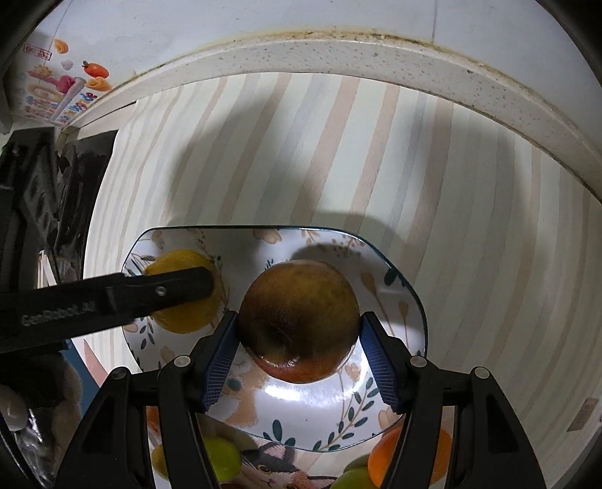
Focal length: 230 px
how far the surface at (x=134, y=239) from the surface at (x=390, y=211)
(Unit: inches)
10.7
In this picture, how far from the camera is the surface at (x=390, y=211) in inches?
5.7
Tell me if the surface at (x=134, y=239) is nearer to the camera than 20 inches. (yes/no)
yes
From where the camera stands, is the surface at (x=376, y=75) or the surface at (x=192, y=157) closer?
surface at (x=376, y=75)
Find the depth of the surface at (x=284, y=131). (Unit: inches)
6.8
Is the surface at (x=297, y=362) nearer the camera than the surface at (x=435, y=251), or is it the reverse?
surface at (x=297, y=362)
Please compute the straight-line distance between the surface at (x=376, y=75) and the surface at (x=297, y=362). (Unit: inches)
8.4
